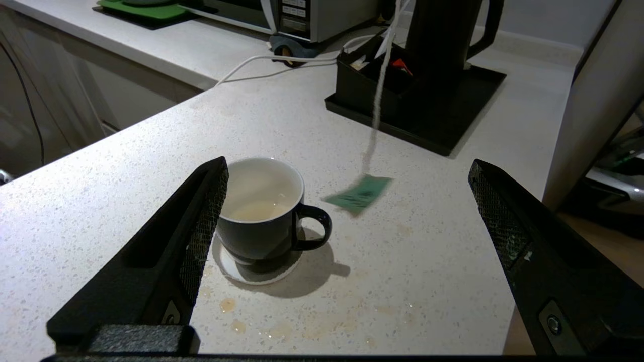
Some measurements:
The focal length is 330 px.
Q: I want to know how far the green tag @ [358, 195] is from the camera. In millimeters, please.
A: 445 millimeters, roughly.
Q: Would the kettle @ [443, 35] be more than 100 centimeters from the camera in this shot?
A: no
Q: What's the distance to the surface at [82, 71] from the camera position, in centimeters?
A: The depth is 109.1 centimeters.
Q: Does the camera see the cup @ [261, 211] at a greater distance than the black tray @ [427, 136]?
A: no
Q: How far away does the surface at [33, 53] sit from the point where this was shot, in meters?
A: Depth: 1.233 meters.
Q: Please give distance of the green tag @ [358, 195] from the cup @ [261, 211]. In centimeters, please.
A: roughly 18.4 centimeters
